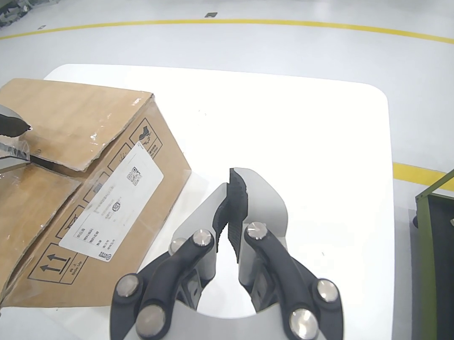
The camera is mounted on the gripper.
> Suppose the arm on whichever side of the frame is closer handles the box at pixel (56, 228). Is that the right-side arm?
no
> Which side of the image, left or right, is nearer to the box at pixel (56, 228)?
left
